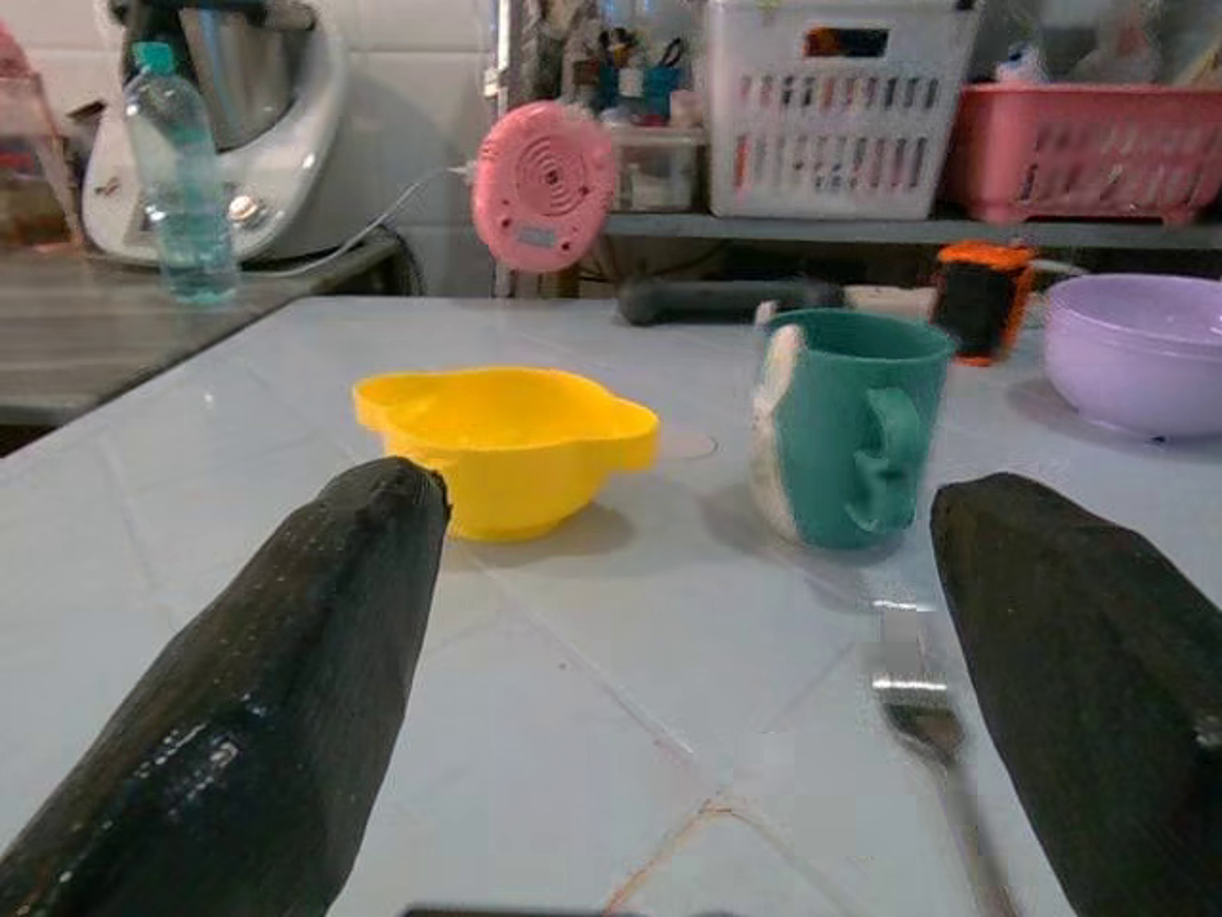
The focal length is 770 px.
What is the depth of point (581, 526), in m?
0.359
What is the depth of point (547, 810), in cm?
21.4
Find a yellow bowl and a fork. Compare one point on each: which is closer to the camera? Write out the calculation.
Yellow bowl: at (489, 415), depth ≈ 39.3 cm
Fork: at (909, 686), depth ≈ 25.3 cm
Comparison: 25.3 < 39.3
Answer: fork
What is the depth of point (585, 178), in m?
0.717
